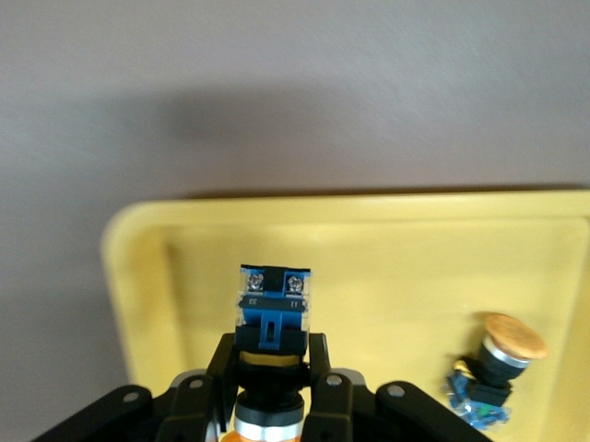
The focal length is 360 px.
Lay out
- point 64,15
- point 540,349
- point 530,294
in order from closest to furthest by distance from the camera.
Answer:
point 64,15
point 540,349
point 530,294

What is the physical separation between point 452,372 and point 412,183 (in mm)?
152

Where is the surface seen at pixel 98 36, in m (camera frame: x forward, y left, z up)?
(0.201, 0.113, 0.106)

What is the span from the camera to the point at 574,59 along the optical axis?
19.8 cm

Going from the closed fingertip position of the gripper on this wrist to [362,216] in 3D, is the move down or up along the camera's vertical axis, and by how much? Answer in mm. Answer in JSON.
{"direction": "up", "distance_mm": 63}

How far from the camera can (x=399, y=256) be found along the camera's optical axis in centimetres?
23.9

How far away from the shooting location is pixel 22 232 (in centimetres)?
24.1

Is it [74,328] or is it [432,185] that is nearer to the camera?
[432,185]

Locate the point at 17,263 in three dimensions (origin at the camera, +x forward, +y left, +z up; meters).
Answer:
(0.249, 0.197, -0.029)

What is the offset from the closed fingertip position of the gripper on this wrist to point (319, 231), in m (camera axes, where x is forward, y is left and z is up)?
(0.071, -0.025, 0.054)

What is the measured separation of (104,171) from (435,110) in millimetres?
208

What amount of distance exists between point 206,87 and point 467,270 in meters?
0.206

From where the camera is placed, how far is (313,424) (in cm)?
8.8

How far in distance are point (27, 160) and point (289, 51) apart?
0.179m

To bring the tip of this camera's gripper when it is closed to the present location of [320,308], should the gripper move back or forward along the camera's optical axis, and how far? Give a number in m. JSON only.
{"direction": "forward", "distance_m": 0.090}

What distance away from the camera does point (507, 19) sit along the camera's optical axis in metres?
0.192

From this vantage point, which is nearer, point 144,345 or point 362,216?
point 362,216

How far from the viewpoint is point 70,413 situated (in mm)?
294

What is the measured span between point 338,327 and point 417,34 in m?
0.195

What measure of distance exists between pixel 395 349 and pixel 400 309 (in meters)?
0.034

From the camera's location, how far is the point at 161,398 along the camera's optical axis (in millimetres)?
118

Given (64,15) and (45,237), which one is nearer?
(64,15)

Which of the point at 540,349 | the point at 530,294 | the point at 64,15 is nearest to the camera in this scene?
the point at 64,15

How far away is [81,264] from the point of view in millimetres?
248

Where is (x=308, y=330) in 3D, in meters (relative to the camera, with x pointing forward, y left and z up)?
(0.146, -0.005, -0.044)

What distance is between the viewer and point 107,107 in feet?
0.699

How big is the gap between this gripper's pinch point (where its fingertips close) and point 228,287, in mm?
96
